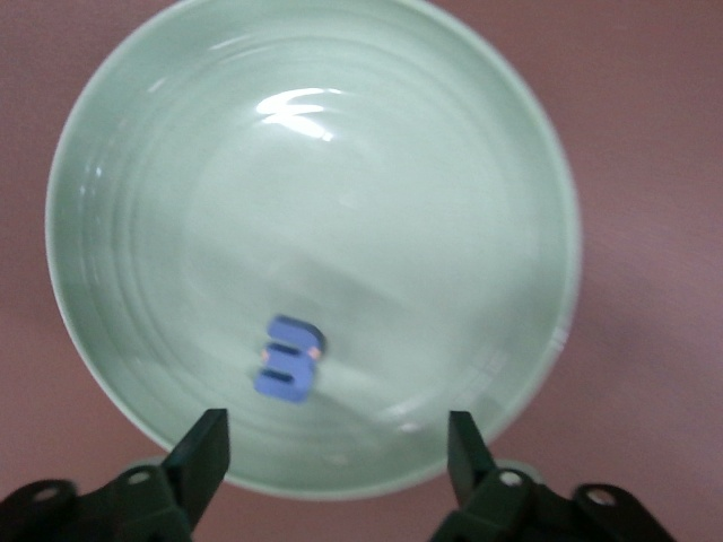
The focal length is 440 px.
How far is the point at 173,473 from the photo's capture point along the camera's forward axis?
11.7 centimetres

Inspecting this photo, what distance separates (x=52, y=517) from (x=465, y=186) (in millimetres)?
160

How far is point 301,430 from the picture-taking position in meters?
0.20

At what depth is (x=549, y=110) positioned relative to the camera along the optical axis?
17.1 centimetres

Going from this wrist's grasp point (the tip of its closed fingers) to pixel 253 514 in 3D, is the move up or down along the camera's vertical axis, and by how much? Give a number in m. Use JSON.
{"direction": "down", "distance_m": 0.061}

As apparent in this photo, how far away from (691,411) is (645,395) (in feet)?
0.07

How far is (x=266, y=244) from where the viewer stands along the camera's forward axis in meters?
0.18

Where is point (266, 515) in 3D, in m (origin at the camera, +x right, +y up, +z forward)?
(-0.051, -0.124, 0.225)

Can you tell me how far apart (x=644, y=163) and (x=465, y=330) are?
0.10 meters

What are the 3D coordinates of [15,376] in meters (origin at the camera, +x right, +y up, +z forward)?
(-0.171, -0.049, 0.212)

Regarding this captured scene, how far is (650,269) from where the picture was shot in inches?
7.24

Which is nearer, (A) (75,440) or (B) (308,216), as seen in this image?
(B) (308,216)

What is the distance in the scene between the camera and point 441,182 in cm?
17.4

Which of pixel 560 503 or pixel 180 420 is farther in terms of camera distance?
pixel 180 420

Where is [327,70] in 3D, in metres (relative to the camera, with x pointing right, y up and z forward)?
(-0.014, 0.078, 0.165)

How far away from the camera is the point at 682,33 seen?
162 mm

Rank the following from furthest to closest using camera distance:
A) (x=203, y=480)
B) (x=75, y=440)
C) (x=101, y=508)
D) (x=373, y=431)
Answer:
(x=75, y=440), (x=373, y=431), (x=203, y=480), (x=101, y=508)

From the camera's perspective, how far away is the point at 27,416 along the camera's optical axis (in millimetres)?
217

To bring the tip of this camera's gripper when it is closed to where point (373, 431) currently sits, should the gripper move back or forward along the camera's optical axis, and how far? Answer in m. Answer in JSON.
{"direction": "forward", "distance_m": 0.032}

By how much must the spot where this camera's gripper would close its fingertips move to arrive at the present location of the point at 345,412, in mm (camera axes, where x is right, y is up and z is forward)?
(1, 0, 36)

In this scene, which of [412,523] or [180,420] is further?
[412,523]

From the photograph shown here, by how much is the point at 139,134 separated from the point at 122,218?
35 mm

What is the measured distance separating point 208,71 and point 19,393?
183 millimetres

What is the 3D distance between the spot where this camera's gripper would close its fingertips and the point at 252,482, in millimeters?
51

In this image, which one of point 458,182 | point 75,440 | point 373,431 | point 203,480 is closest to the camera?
point 203,480

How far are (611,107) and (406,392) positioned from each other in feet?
0.47

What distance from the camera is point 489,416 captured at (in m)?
0.18
